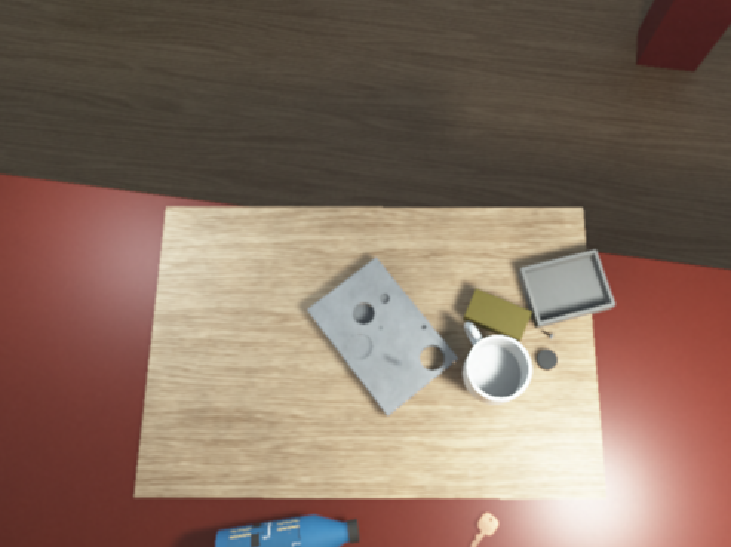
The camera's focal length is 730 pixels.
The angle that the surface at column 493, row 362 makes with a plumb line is 90°.
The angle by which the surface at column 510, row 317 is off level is 0°.
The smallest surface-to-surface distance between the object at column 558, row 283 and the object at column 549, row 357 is 4cm.
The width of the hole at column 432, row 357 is 4cm.
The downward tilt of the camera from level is 75°.
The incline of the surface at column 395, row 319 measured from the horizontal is 0°.
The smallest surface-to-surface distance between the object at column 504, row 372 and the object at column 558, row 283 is 5cm.
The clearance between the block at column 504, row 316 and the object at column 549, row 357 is 3cm.
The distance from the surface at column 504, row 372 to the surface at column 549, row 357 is 7cm.
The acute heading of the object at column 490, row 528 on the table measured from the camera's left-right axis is 50°.
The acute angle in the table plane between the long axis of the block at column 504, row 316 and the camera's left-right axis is 25°.
